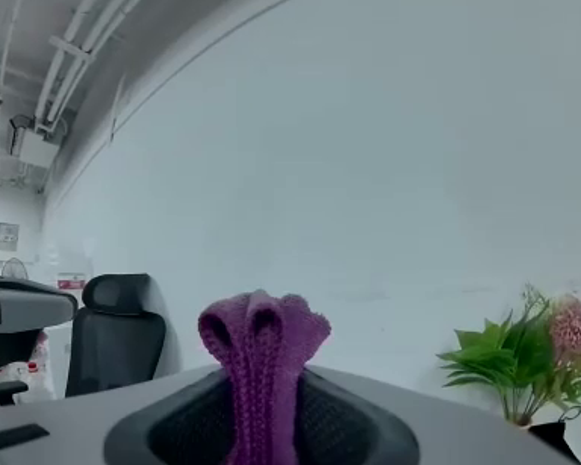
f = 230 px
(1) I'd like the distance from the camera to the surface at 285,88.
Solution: The surface at 285,88 sits about 62.1 cm away.
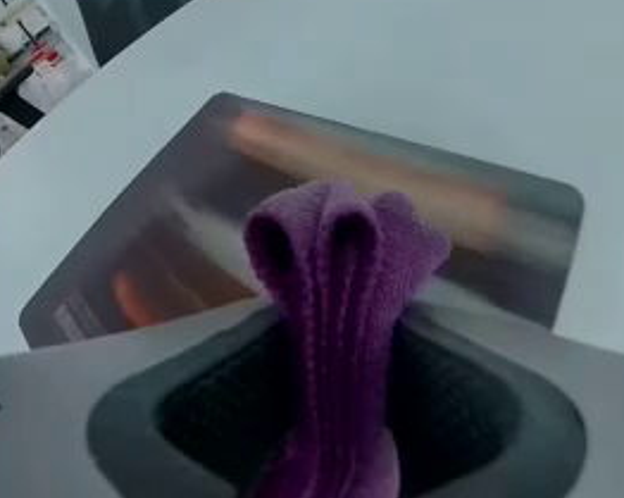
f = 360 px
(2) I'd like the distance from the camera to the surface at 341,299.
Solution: The surface at 341,299 sits about 10.4 cm away.
